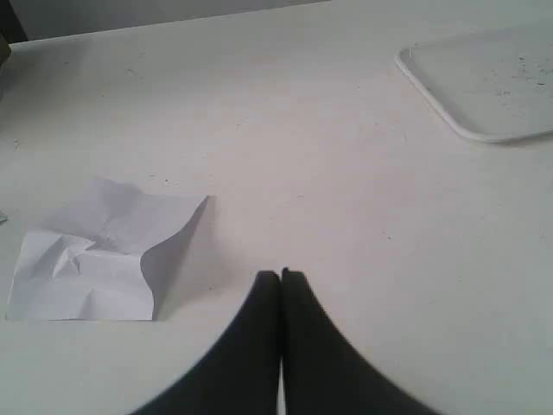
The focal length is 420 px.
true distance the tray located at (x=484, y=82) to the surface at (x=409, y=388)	13.2 inches
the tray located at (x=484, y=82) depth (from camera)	17.3 inches
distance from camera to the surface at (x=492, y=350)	9.3 inches
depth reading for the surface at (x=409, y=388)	8.8 inches
